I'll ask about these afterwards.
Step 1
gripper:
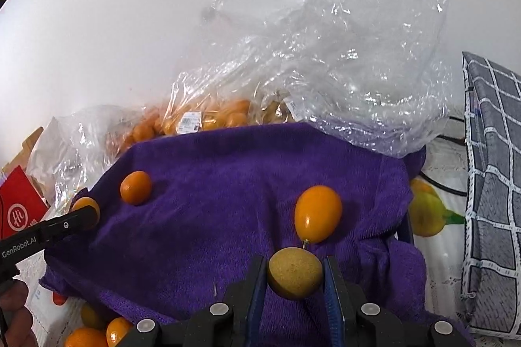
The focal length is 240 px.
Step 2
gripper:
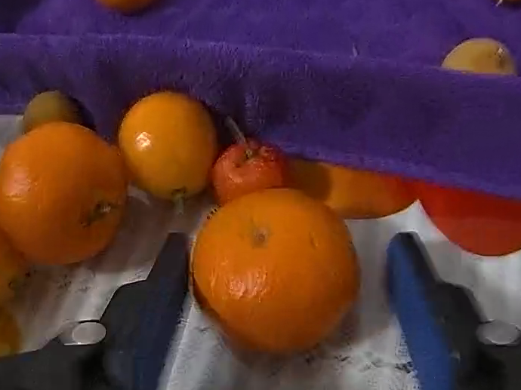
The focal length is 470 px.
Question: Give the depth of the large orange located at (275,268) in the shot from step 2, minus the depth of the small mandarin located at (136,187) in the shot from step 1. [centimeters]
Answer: -12.7 centimeters.

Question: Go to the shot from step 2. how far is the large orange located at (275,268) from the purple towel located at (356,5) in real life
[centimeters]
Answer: About 12.7 centimeters.

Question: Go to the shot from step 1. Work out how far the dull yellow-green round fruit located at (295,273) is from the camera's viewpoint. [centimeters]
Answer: About 10.6 centimeters.

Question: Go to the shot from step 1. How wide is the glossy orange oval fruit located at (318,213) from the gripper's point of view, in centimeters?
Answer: About 3.2 centimeters.

